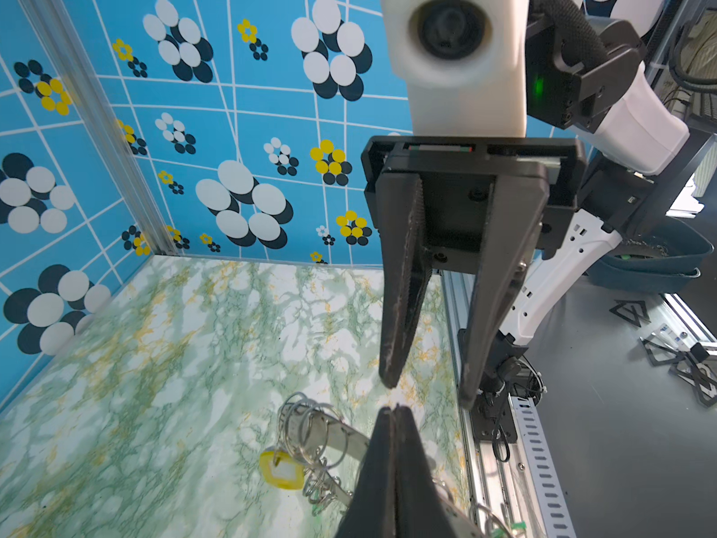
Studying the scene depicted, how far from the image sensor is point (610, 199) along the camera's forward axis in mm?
330

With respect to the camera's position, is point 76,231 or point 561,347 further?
point 76,231

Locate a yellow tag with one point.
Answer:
(281, 467)

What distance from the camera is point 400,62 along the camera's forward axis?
97mm

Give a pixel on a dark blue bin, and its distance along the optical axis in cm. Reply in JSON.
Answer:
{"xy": [657, 260], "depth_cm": 59.8}

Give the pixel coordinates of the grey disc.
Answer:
[339, 431]

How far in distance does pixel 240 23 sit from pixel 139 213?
473 millimetres

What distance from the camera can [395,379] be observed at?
0.405 feet

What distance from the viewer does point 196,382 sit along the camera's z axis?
1.838 ft

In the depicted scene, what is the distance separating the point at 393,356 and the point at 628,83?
0.23m

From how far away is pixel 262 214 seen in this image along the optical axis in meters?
0.76

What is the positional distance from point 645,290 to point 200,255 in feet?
3.73

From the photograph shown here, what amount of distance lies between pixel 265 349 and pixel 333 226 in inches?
12.17

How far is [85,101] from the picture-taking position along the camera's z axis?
595 millimetres

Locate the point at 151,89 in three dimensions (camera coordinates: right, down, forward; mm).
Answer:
(-389, -319, 600)

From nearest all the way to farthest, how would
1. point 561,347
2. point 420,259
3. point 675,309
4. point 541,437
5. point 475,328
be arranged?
point 475,328 < point 420,259 < point 541,437 < point 561,347 < point 675,309

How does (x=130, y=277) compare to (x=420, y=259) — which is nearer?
(x=420, y=259)

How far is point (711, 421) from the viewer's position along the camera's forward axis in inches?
18.52

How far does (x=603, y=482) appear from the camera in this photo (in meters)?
0.43

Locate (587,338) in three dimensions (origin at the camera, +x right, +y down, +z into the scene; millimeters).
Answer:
(488, 138, 594)
